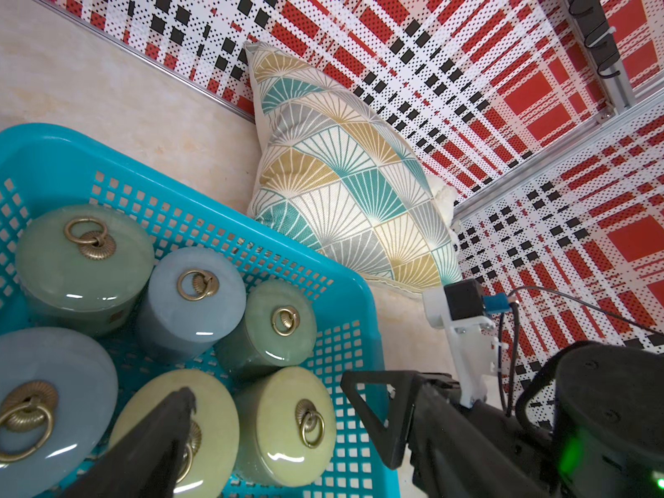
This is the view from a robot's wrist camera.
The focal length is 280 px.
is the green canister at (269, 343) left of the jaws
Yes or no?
yes
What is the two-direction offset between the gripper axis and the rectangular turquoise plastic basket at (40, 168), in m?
left 0.192 m; up 0.043 m
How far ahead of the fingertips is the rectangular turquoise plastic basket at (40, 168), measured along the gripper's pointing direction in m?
approximately 0.146 m
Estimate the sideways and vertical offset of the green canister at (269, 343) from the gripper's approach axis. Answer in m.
left 0.026 m; down 0.094 m
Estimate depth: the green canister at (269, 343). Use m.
approximately 0.245 m
